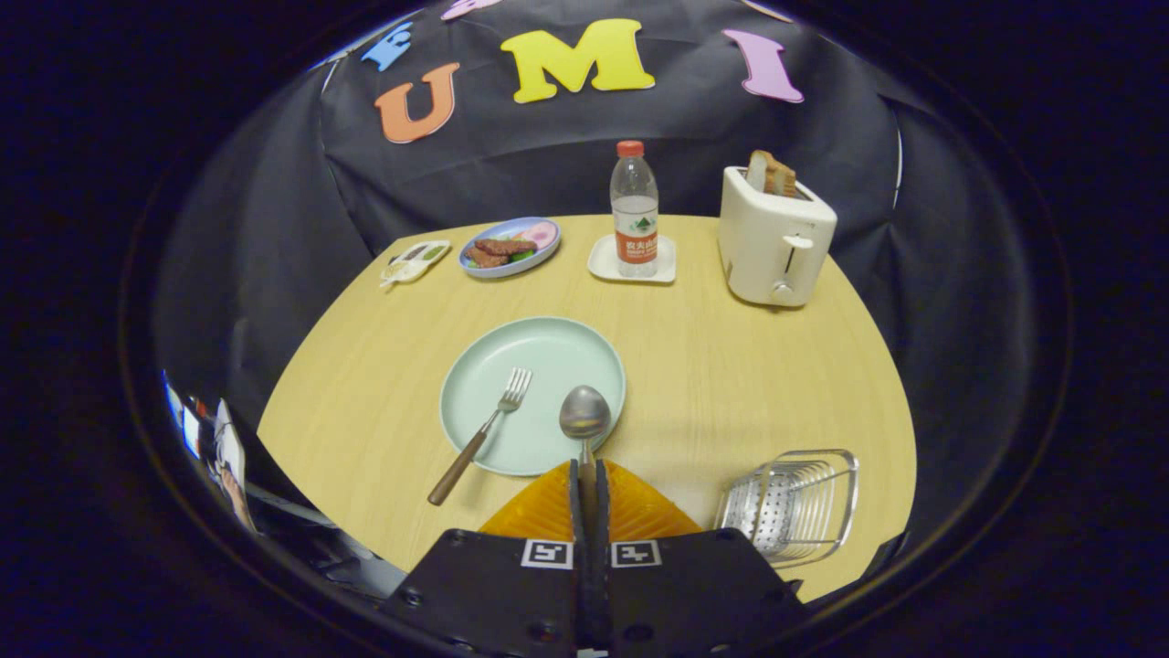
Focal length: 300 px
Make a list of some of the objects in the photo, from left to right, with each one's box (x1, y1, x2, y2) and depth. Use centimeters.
fork with brown handle: [427, 367, 532, 505]; 32.9 cm
light green plate: [440, 317, 626, 476]; 34.7 cm
white square tray: [588, 234, 677, 283]; 47.8 cm
plastic water bottle: [610, 141, 658, 278]; 32.3 cm
white toaster: [718, 166, 837, 306]; 28.5 cm
bread slice: [746, 150, 796, 197]; 28.4 cm

